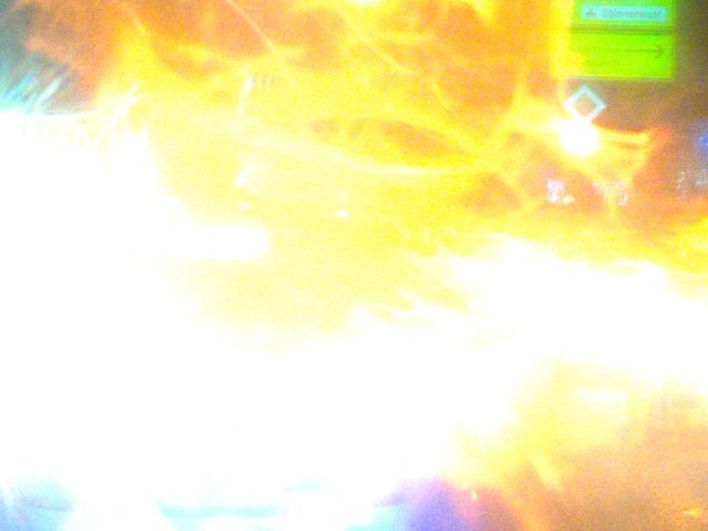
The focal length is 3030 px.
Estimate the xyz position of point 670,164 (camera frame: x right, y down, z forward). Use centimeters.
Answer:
(580, -184, 5546)

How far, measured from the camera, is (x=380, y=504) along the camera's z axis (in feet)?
31.6

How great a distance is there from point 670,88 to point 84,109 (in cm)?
2743

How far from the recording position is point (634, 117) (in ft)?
182

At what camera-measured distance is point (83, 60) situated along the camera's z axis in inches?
1157

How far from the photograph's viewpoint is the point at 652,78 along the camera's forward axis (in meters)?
55.5

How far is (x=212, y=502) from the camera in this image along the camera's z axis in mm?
9612

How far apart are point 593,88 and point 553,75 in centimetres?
77

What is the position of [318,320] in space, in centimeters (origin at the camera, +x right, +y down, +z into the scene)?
(-11, 18, 965)

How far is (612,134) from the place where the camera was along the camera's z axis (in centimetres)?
5550

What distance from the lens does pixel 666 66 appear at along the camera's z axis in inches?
2181

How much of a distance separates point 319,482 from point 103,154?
65.6 feet

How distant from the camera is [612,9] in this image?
5534 centimetres

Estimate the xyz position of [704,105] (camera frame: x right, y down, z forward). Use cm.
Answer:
(642, -291, 5544)

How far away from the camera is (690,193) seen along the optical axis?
182 feet
